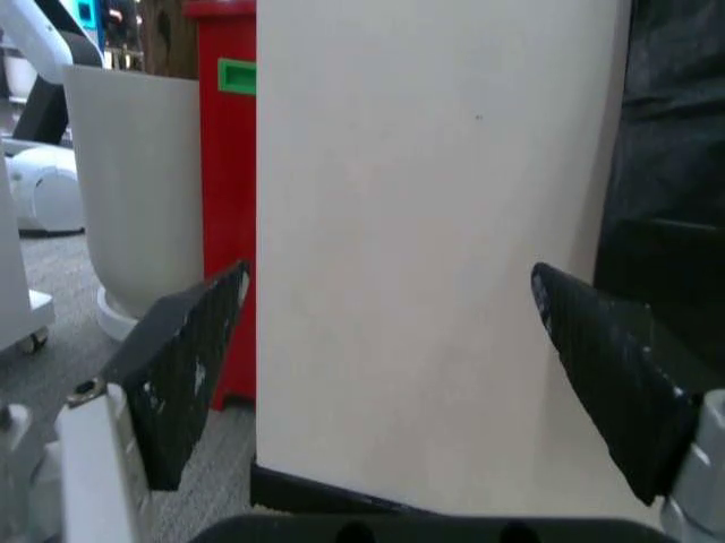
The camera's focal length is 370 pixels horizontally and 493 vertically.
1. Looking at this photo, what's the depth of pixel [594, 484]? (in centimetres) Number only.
49.7
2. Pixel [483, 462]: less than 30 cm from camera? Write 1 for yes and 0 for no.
0
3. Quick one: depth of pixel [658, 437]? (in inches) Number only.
2.9
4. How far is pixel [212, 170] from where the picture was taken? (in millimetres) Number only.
668
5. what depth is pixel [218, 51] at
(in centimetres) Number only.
61.1
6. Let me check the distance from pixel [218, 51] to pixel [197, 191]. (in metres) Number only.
0.236
